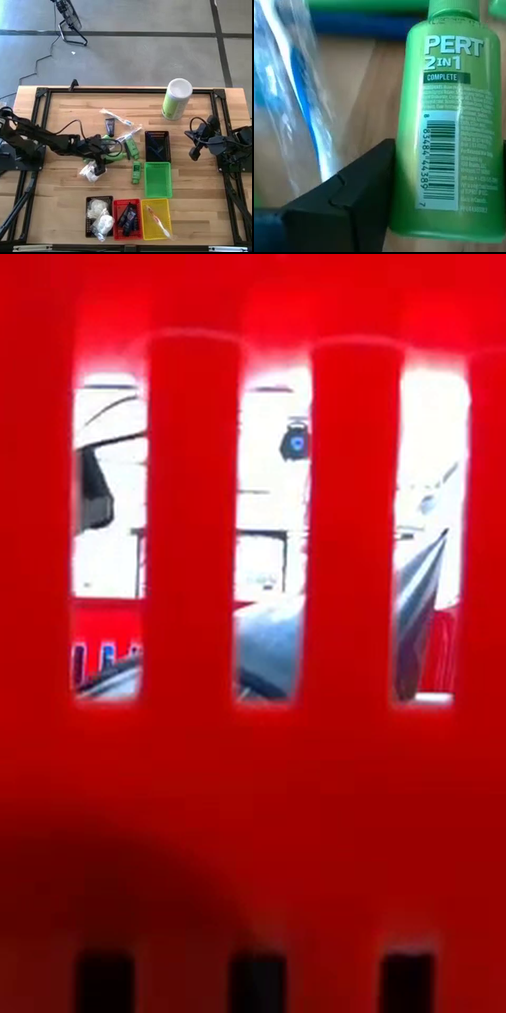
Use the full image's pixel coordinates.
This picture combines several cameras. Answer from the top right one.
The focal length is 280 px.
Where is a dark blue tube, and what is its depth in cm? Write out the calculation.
Location: (363, 24)
Edges: (364, 37), (366, 15)
Size in pixels = √((366 − 364)² + (37 − 15)²) = 22 px
Real size ≈ 1.1 cm
Distance = focal length × real size ÷ size in pixels = 280 × 1.1 ÷ 22 = 14.0 cm
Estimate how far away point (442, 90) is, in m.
0.093
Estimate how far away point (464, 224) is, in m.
0.079
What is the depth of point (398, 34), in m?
0.148
